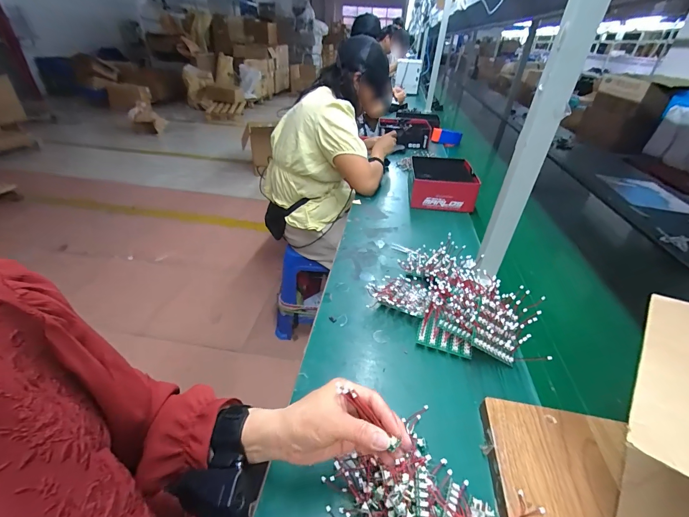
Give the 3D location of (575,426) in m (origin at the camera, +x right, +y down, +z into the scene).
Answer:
(0.288, 0.209, 0.395)

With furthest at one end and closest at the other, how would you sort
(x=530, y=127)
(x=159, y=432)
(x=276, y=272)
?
(x=276, y=272) > (x=530, y=127) > (x=159, y=432)

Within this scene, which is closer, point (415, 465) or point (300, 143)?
point (415, 465)

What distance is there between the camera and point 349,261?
2.346 feet

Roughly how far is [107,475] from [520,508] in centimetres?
37.1

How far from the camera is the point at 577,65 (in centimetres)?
44.5

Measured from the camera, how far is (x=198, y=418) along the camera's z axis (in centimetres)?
33.6

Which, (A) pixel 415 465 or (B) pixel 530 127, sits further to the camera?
(B) pixel 530 127

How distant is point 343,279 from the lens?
2.153 feet

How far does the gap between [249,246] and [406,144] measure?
121.4cm

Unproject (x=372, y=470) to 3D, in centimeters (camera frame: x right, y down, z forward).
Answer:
(3.1, 23.6, 35.3)

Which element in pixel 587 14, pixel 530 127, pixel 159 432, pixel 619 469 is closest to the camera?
pixel 159 432

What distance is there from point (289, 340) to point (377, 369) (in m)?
1.05

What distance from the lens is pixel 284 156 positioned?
3.545 ft

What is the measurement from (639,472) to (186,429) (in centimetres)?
46.7

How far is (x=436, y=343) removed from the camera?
51.5 cm

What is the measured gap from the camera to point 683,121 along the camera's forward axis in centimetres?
165.5

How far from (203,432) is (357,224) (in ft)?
2.10

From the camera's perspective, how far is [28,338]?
0.20m

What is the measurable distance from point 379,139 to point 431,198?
41.8 centimetres

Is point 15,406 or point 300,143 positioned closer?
point 15,406

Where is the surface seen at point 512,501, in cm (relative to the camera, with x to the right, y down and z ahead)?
(17.4, 25.1, 32.7)

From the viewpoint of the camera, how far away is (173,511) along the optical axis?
1.412 ft
